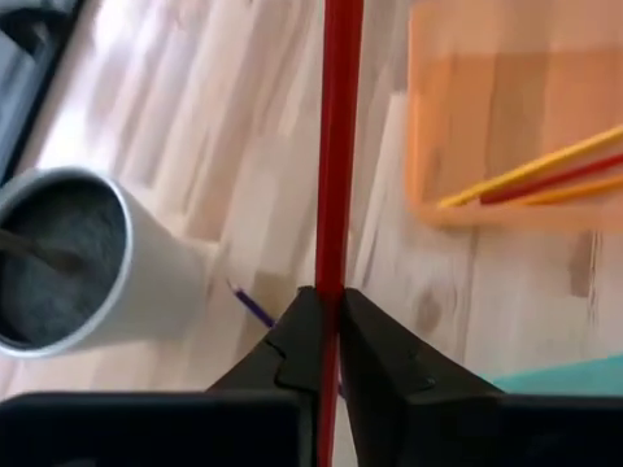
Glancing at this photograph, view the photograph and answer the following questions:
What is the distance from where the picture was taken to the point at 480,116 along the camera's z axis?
377mm

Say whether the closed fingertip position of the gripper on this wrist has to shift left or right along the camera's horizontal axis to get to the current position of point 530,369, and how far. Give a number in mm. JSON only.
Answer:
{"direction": "right", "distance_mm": 155}

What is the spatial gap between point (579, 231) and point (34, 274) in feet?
1.344

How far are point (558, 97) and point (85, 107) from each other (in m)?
0.492

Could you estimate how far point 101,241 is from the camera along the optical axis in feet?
0.934

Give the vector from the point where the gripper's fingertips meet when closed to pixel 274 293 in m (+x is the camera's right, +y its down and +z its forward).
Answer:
(-0.040, 0.034, 0.262)

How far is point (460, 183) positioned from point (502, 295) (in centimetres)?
9.9

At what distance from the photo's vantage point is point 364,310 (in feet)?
0.299

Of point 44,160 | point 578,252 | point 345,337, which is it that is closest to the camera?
point 345,337

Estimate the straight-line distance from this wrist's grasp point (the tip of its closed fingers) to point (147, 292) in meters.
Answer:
0.212

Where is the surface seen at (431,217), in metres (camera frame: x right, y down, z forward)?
(0.102, -0.014, 0.361)

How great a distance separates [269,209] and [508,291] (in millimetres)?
215

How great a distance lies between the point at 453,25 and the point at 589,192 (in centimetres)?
18.5

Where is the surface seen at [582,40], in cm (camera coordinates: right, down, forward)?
(23.6, -16.8, 37.2)

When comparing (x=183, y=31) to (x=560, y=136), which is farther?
(x=183, y=31)

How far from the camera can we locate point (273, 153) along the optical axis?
1.350ft

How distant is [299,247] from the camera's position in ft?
1.243

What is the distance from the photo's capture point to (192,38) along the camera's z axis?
0.476 meters

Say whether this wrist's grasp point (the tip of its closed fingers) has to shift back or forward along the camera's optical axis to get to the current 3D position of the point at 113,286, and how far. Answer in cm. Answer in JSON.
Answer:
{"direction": "forward", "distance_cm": 16.2}

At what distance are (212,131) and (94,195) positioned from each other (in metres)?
0.169

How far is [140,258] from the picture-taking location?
268 mm

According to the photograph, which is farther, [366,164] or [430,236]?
[366,164]

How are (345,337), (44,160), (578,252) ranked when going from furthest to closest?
(44,160), (578,252), (345,337)

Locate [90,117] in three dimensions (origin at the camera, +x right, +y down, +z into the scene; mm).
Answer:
(-255, -134, 475)

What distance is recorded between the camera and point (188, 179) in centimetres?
42.3

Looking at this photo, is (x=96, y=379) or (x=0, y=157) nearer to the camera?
(x=96, y=379)

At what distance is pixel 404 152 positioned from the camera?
0.383 meters
